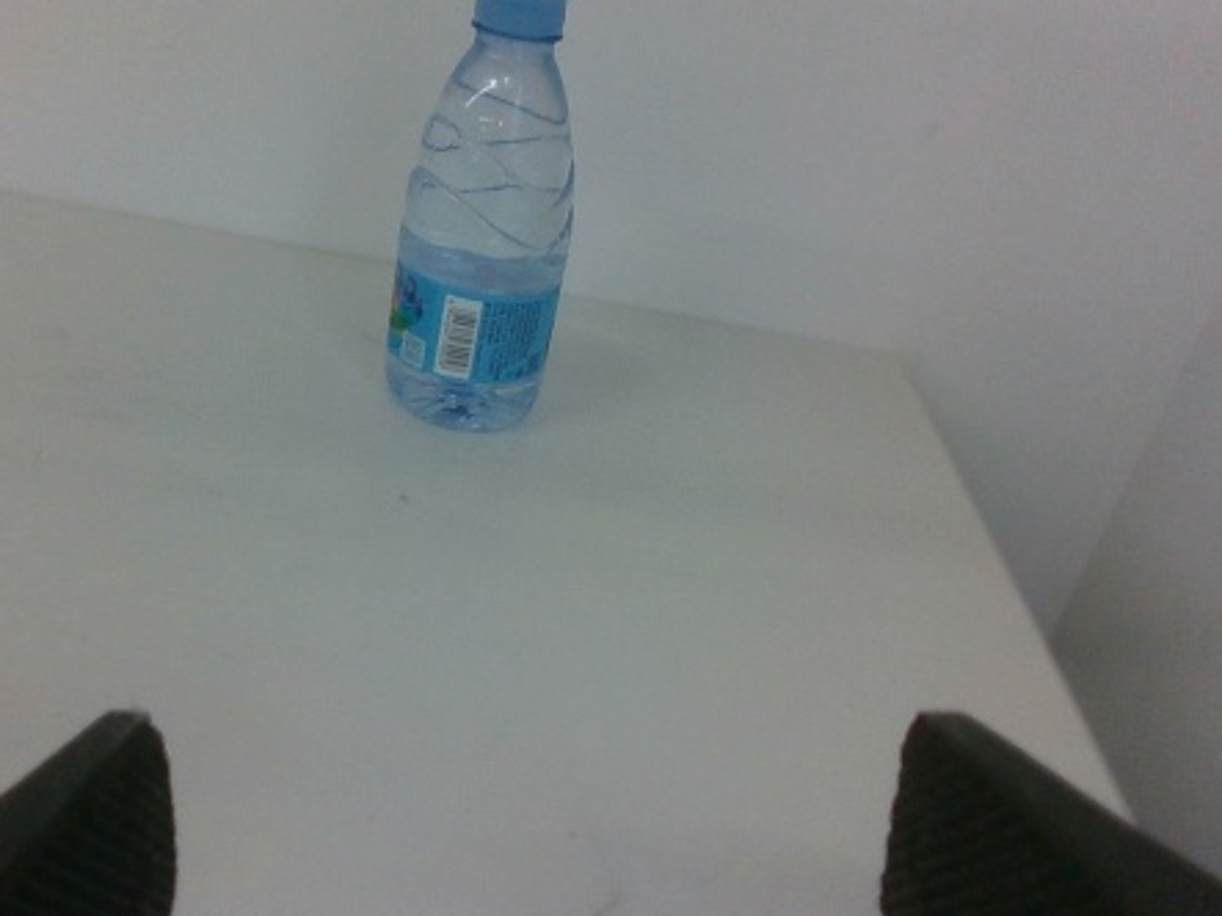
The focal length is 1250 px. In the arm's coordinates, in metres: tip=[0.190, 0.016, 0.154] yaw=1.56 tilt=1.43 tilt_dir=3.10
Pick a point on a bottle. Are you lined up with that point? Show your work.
Bottle: pixel (489, 186)
Going straight down, the gripper lands: below the picture
Offset right in the picture ≈ 0.005 m
Offset up in the picture ≈ 0.350 m
Picture right, in the arm's axes = (cos(yaw), sin(yaw)) = (cos(1.56), sin(1.56)) = (0.011, 1.000)
Picture up, in the arm's axes = (-sin(yaw), cos(yaw)) = (-1.000, 0.011)
Move = offset right · picture right + offset up · picture up = 0.005 · (0.011, 1.000) + 0.350 · (-1.000, 0.011) = (-0.350, 0.009) m
Goal = tip + move = (0.190, 0.016) + (-0.350, 0.009) = (-0.160, 0.025) m
Length of the move = √((-0.350)² + 0.009²) = 0.350 m
Lined up (within 0.02 m)? 0.350 ≥ 0.02, so no
